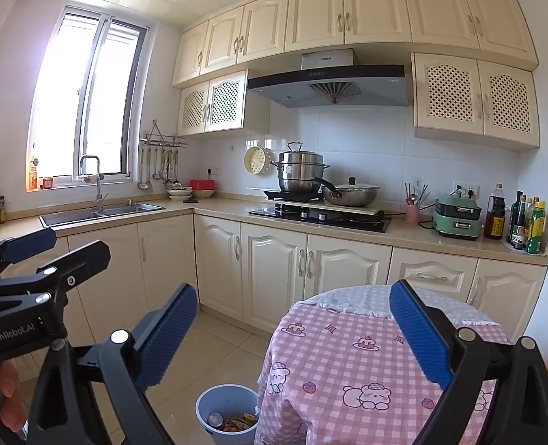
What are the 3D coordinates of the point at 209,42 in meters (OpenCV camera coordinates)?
(-0.531, -1.386, 1.540)

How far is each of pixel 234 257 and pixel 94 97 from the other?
1.63 meters

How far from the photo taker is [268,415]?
392mm

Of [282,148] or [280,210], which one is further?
[282,148]

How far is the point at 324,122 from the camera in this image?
5.309 ft

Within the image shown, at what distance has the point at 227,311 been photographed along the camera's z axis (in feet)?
5.20

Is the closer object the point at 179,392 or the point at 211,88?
the point at 179,392

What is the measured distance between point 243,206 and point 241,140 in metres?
0.66

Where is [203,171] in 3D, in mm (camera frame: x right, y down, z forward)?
(-665, -477, 2268)

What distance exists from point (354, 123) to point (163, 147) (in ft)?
4.94

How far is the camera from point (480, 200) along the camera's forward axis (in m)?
1.14

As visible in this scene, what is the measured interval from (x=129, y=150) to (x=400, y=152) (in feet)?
6.53

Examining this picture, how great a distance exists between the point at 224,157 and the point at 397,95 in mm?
1495

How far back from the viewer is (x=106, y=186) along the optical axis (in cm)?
150.0

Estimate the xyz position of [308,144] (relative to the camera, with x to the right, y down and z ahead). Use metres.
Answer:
(0.242, -0.555, 1.701)

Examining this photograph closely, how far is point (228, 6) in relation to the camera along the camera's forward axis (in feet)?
4.57

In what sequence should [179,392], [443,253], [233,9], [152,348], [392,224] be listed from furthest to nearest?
[233,9] > [392,224] > [179,392] > [443,253] > [152,348]

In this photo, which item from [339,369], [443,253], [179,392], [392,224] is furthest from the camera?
[392,224]

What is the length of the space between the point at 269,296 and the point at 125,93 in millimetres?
1908

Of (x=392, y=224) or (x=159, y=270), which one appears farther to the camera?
(x=159, y=270)

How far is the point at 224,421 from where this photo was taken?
740 mm

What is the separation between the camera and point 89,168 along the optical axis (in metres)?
1.35

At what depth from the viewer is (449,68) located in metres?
0.88
